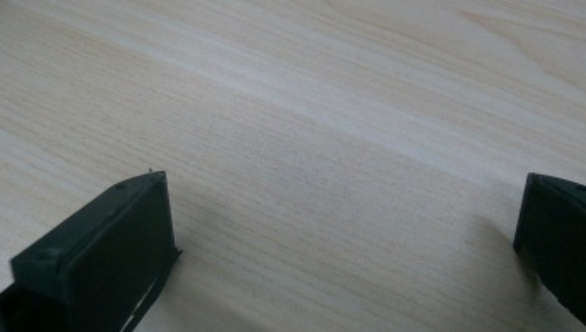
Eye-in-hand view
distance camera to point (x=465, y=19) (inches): 5.3
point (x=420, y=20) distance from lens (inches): 5.3
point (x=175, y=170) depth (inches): 4.3
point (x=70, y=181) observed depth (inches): 4.3
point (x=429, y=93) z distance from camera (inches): 4.7
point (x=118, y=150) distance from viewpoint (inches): 4.5
